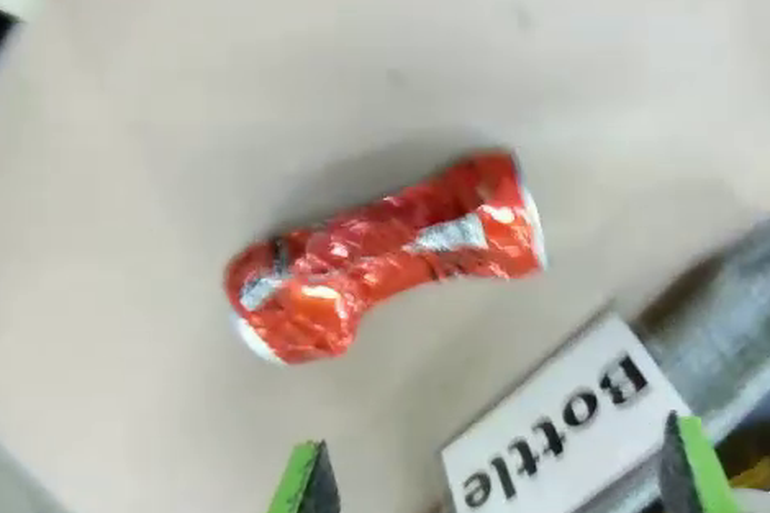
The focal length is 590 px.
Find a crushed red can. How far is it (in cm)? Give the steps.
Position in the image: (387, 254)
Edge pixels: (237, 323), (532, 202)
Apparent size = √((532 - 237)² + (323 - 202)²) = 319 px
True size ≈ 11.9 cm
Depth = focal length × true size / apparent size = 590 × 11.9 / 319 = 22.0 cm
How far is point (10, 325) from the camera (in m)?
0.293
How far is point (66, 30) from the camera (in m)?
0.245
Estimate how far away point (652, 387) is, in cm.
21.5
